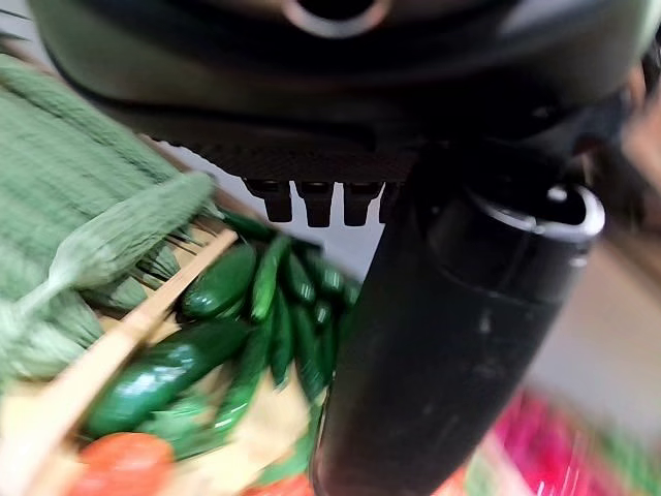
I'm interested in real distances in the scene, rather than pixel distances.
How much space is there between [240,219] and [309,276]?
136mm

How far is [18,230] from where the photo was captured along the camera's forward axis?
243 millimetres

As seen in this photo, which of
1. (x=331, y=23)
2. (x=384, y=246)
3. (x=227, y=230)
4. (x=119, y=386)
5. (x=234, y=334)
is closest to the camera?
(x=331, y=23)

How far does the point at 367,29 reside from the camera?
38mm

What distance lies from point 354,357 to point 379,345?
0.011 m

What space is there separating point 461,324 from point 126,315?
264 mm

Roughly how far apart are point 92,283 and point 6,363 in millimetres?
61

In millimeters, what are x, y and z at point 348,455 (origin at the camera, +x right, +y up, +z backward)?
(1, -52, -85)

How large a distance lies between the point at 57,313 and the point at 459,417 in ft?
0.783

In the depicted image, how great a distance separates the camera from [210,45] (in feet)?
0.130

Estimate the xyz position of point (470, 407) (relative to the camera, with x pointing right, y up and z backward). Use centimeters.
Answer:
(2.5, -2.9, -6.2)

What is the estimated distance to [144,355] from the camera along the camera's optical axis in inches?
8.50

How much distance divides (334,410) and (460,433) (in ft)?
0.113

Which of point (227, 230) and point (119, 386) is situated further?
point (227, 230)

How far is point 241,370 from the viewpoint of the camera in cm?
27.1

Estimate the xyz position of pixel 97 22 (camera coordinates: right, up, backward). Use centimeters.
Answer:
(-3.1, 3.0, -3.9)

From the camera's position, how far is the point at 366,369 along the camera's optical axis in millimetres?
69

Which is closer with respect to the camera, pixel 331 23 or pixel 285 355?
pixel 331 23

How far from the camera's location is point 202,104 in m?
0.048

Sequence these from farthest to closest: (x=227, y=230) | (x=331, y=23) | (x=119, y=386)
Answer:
1. (x=227, y=230)
2. (x=119, y=386)
3. (x=331, y=23)

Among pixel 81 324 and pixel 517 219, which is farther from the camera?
pixel 81 324

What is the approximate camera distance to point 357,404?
75 millimetres

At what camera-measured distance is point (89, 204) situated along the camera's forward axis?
0.315 m
